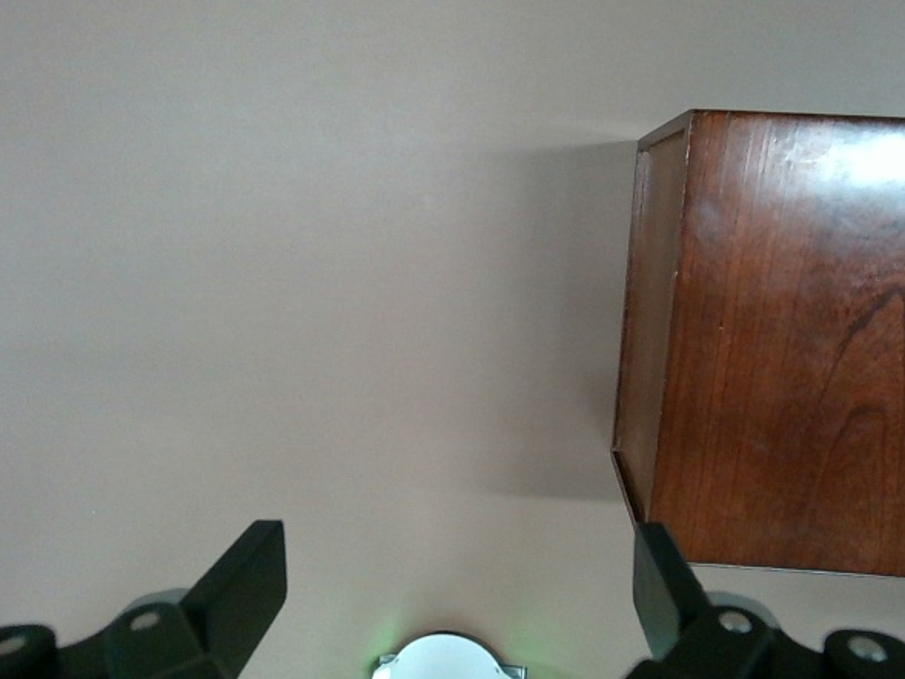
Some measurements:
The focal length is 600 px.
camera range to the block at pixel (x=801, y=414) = 17.3 inches
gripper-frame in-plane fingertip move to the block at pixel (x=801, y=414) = right 9.3 inches; down 1.0 inches
